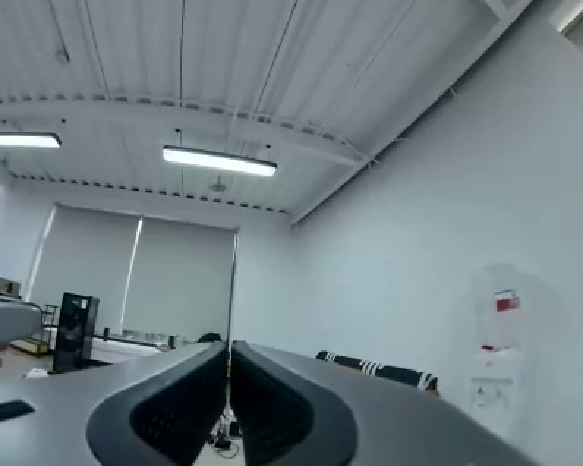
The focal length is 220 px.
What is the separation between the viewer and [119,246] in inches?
107.46

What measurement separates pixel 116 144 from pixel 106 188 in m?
1.291

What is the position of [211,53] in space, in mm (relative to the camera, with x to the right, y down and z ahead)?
(-509, -1327, 1293)

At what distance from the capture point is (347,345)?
2.238m

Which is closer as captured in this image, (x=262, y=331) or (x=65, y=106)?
(x=65, y=106)

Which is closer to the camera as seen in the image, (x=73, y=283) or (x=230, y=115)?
(x=230, y=115)

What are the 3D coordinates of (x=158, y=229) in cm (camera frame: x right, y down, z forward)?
(-206.7, -6.6, 306.4)

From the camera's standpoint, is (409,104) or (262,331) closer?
(409,104)

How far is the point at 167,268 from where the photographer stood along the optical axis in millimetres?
2958

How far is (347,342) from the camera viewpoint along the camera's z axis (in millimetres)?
2245

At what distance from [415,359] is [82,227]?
4506 millimetres

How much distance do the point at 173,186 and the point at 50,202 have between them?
89.81 inches

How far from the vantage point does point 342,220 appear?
274.3cm

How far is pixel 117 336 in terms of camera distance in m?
2.370

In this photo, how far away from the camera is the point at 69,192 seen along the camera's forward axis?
247.7 cm

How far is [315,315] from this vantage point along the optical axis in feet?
9.346

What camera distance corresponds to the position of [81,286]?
7.586ft

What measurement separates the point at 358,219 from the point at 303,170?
2.820ft

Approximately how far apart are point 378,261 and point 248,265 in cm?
194.9

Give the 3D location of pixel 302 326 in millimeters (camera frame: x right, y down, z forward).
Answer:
(189, 1317, 3063)

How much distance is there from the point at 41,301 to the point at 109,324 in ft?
4.038
